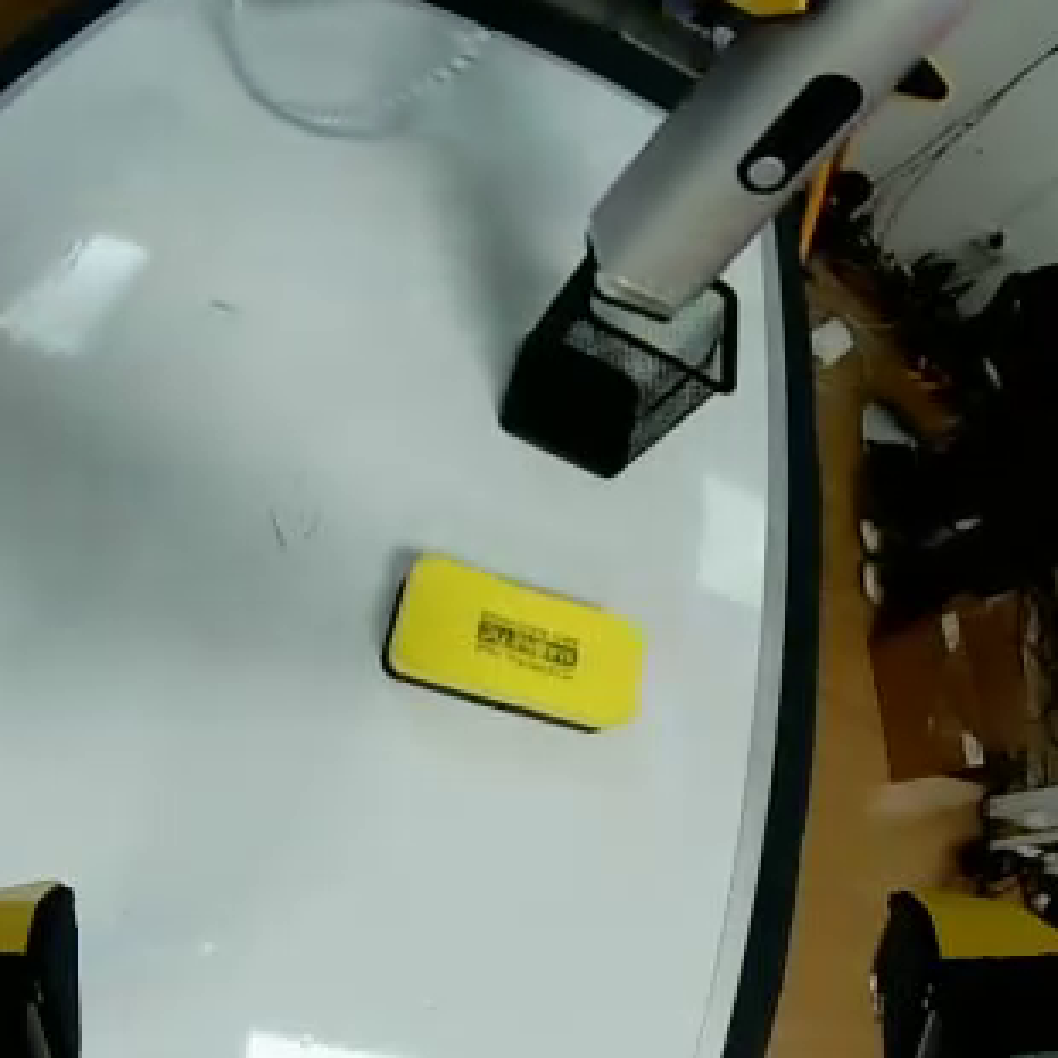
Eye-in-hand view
[request] What would you say the width of the yellow eraser is? Give it in centimetres.
[reply] Roughly 5.1 centimetres
[request] What is the real-world size of the yellow eraser at its longest? Give it in centimetres.
[reply] Roughly 11.1 centimetres
